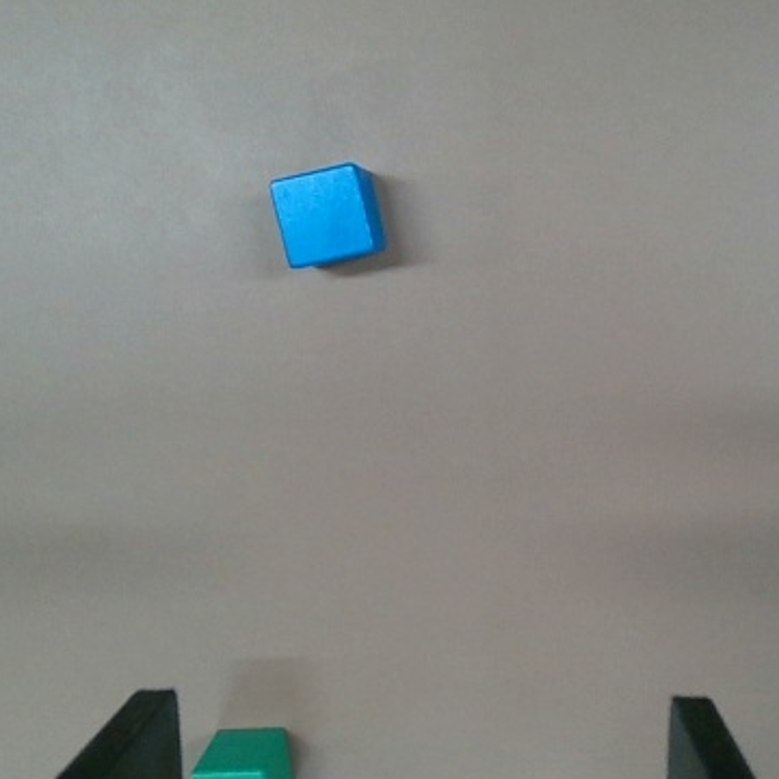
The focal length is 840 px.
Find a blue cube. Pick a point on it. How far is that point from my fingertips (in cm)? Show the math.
Where the fingertips would meet: pixel (432, 717), depth ≈ 16.4 cm
Blue cube: pixel (325, 215), depth ≈ 46.0 cm
Forward = object depth − fingertip depth = 46.0 − 16.4 = 29.6 cm
Right of the fingertips ≈ -7.8 cm
Down from the fingertips ≈ -16.8 cm
Total distance = √(forward² + right² + down²) = √(29.6² + (-7.8)² + (-16.8)²) = 34.9 cm
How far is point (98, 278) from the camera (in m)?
0.519
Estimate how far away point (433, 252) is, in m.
0.508
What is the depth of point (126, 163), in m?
0.504
